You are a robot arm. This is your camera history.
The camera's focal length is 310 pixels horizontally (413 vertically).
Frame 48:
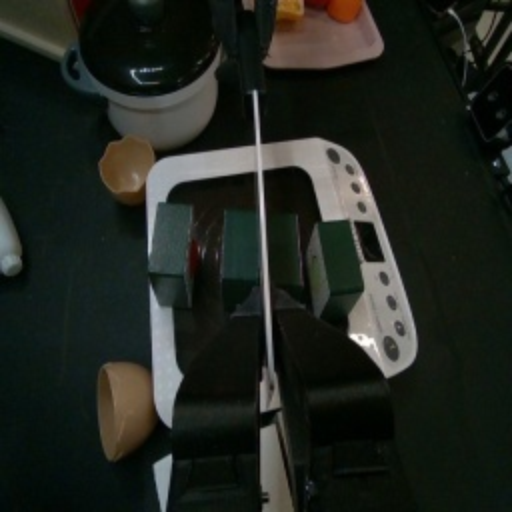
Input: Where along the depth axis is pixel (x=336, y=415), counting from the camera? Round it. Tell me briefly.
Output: 7 cm from the camera.
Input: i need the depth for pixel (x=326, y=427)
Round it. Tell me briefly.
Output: The camera is 7 cm from pixel (x=326, y=427).
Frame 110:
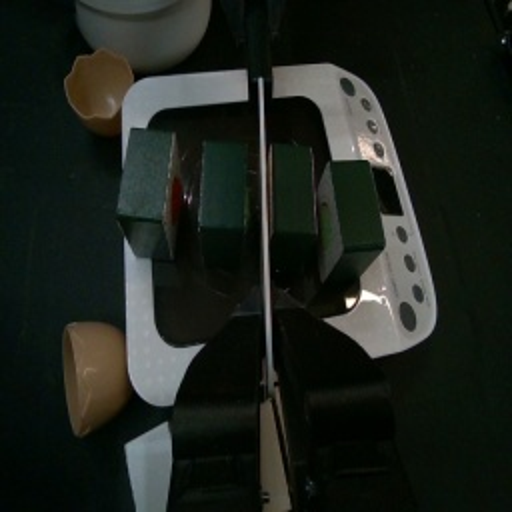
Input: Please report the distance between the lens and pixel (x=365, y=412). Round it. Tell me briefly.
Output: Its depth is about 7 cm.
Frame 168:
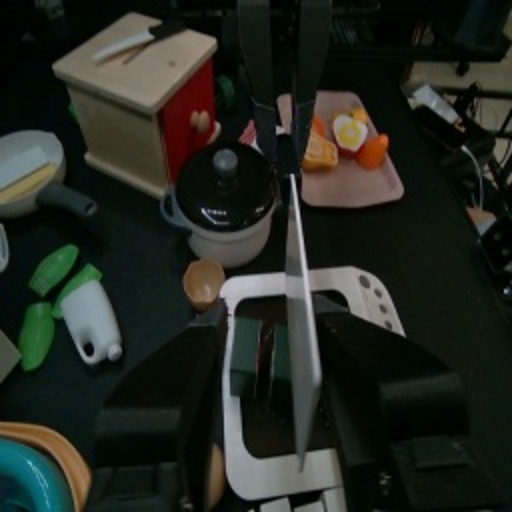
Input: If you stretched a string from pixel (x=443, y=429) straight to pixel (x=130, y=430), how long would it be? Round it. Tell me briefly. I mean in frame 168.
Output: That's roughly 7 cm.
